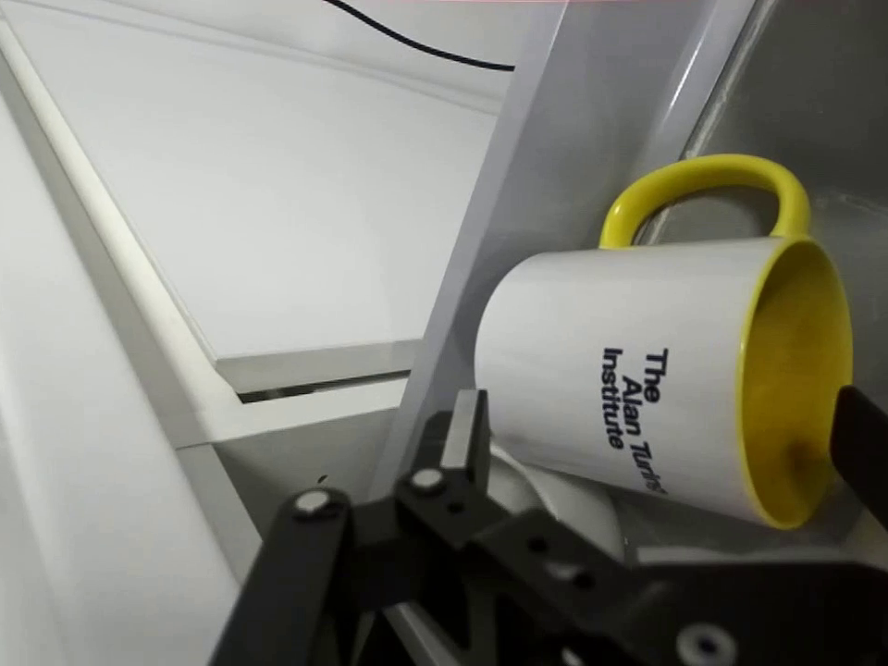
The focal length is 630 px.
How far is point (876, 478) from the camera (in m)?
0.14
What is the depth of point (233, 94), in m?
0.53
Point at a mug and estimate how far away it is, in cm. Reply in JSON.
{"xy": [664, 352], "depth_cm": 16.3}
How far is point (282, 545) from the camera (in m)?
0.10
